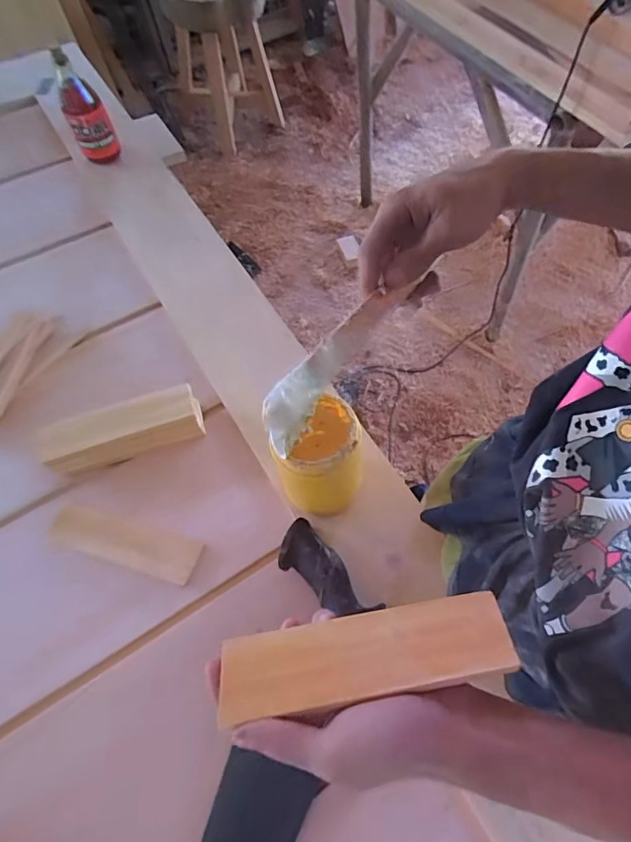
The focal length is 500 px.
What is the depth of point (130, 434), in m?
0.60
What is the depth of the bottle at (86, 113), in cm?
86.3
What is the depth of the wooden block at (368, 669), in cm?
31.1
